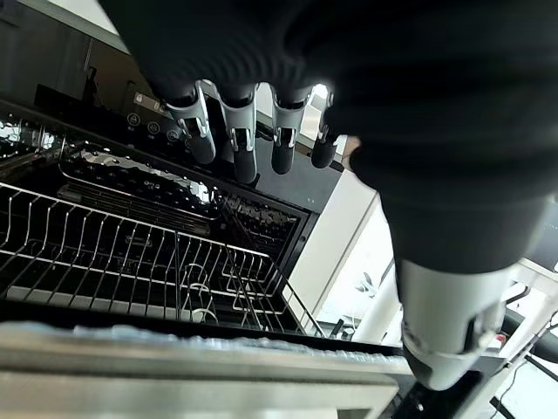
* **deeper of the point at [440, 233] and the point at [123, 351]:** point at [123, 351]
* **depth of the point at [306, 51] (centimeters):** 5.7
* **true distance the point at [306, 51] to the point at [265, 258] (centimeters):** 50.0
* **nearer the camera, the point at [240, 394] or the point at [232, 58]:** point at [232, 58]
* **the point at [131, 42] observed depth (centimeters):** 6.3
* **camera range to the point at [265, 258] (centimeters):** 54.3
